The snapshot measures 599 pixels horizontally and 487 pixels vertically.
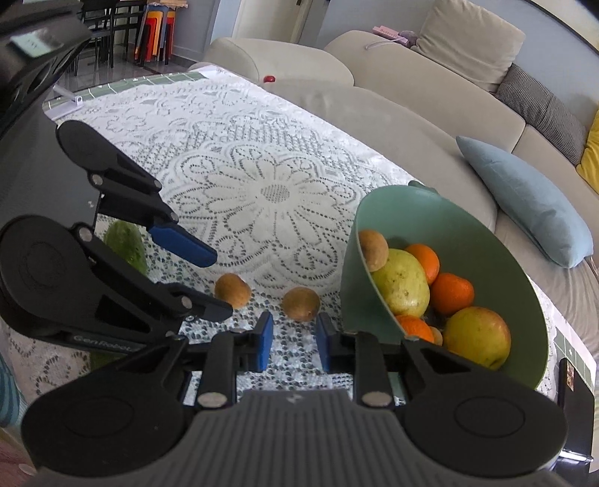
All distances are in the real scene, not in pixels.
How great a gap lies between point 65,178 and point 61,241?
0.038 metres

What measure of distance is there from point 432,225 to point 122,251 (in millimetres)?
265

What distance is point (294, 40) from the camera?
2.369 metres

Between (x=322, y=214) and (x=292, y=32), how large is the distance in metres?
3.038

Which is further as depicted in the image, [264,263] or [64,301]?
[264,263]

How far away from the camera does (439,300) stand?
0.229 m

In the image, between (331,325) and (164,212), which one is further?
(164,212)

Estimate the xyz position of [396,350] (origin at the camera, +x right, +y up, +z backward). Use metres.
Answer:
(0.036, -0.034, -0.090)

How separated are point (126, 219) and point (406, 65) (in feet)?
4.191

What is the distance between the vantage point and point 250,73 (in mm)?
718

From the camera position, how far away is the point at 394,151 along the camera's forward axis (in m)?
0.532

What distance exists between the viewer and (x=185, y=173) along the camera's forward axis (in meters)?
0.289

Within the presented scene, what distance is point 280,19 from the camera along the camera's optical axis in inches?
81.60

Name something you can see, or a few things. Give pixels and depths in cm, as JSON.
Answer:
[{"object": "green cucumber-like fruit", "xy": [125, 245], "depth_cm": 16.9}, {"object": "kiwi", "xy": [373, 245], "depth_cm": 17.2}, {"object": "green bowl", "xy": [461, 221], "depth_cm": 24.0}]

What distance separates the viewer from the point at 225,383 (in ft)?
0.209

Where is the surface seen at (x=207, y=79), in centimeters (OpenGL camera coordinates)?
(-21.2, 41.8, -56.6)

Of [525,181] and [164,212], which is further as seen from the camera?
[525,181]

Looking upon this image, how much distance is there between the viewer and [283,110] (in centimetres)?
50.4
